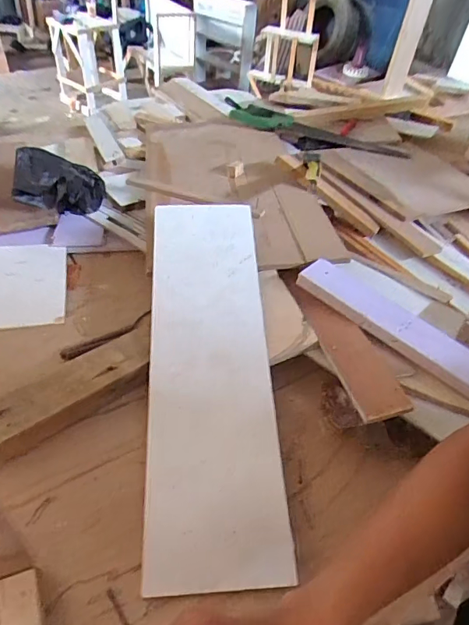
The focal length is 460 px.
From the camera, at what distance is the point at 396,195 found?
953 mm

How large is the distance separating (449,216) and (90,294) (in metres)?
0.739

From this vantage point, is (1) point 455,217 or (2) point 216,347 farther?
(1) point 455,217

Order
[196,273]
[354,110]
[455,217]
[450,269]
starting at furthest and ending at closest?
1. [354,110]
2. [455,217]
3. [450,269]
4. [196,273]

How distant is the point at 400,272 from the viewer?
2.543 ft

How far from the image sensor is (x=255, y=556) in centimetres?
44.9

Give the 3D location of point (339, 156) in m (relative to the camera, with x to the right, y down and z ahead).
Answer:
(0.245, -0.366, 1.066)

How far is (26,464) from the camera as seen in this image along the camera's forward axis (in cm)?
50.1

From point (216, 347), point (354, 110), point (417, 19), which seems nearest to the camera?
point (216, 347)

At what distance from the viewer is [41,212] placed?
752 millimetres

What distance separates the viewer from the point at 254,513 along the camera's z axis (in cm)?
47.7

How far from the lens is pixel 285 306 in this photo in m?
0.638

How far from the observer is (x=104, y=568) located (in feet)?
1.454

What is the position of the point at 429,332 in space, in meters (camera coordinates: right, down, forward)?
(0.259, 0.026, 0.605)

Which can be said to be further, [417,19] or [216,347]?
[417,19]

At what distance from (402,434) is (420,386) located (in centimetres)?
6.4

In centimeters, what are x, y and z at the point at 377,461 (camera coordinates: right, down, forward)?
(17.0, 17.8, 54.2)

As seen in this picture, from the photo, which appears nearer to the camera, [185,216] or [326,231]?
[185,216]

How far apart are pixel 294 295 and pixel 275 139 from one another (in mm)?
583

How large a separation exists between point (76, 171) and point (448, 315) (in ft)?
2.114

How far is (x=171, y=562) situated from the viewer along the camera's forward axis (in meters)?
0.439

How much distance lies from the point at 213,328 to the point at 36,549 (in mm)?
309

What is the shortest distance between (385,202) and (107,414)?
0.680m
